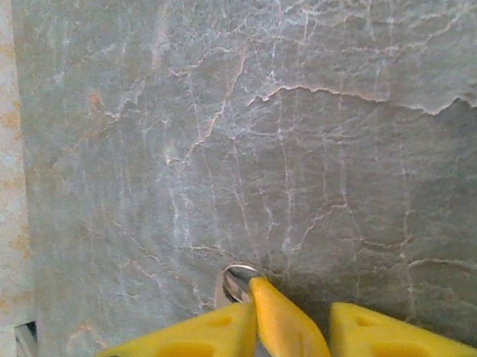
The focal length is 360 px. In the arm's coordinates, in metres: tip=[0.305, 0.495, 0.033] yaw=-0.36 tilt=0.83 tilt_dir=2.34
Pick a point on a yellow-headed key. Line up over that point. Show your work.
Yellow-headed key: pixel (285, 335)
Where the gripper would land: (294, 318)
Gap right in the picture ≈ -0.001 m
Gap up in the picture ≈ -0.004 m
Picture right, in the arm's axes = (cos(yaw), sin(yaw)) = (cos(-0.36), sin(-0.36)) = (0.936, -0.352)
Picture up, in the arm's axes = (-sin(yaw), cos(yaw)) = (0.352, 0.936)
Move = gap right * picture right + gap up * picture up = -0.001 * (0.936, -0.352) + (-0.004) * (0.352, 0.936) = (-0.002, -0.003) m
Target = tip + move = (0.305, 0.495) + (-0.002, -0.003) = (0.303, 0.492) m
Distance to move = sqrt((-0.002)^2 + (-0.003)^2) = 0.004 m
Lined up already (within 0.02 m)? 0.004 < 0.02, so yes
